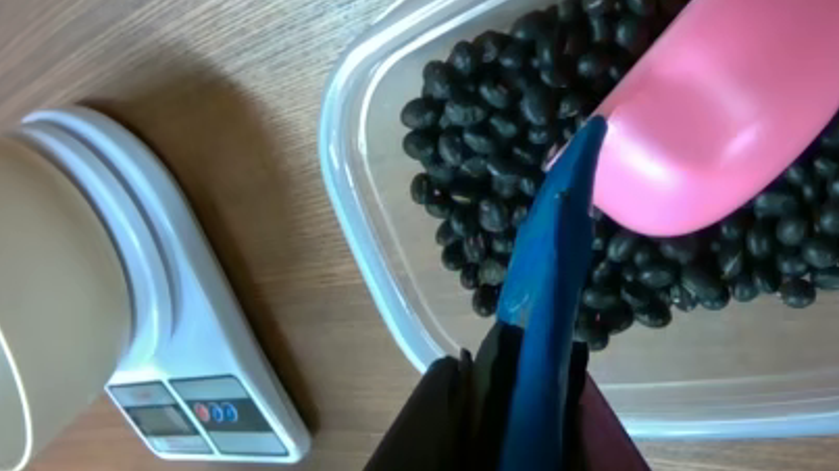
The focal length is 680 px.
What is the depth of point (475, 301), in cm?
20.0
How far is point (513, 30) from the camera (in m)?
0.183
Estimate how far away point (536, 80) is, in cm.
18.4
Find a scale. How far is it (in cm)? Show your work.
Pixel: (194, 388)
Opposite edges: (48, 110), (233, 460)
Size in the image = √((233 − 48)² + (460 − 110)²) = 396 px
Real size ≈ 21.5 cm
Depth = focal length × real size ÷ size in the image = 680 × 21.5 ÷ 396 = 36.9 cm
